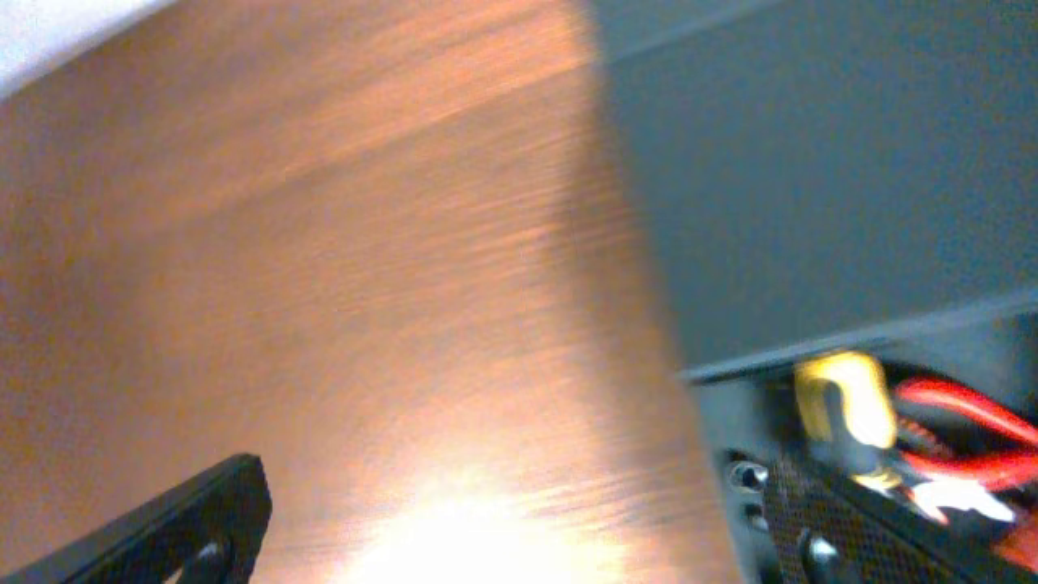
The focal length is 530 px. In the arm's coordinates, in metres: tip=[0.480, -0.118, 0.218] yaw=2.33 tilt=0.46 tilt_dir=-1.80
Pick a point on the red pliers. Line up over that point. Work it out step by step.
Red pliers: at (1003, 471)
Where the gripper would land: (618, 322)
Error right in the picture ~ 0.183 m
Error up in the picture ~ -0.061 m
Picture right, in the arm's axes = (cos(yaw), sin(yaw)) = (cos(2.33), sin(2.33)) = (-0.688, 0.725)
Picture up, in the arm's axes = (-sin(yaw), cos(yaw)) = (-0.725, -0.688)
Move = error right * picture right + error up * picture up = 0.183 * (-0.688, 0.725) + (-0.061) * (-0.725, -0.688) = (-0.082, 0.175) m
Target = tip + move = (0.480, -0.118) + (-0.082, 0.175) = (0.398, 0.057) m
Length of the move = sqrt((-0.082)**2 + 0.175**2) = 0.193 m
Lined up before the move (within 0.02 m)? 0.193 >= 0.02, so no
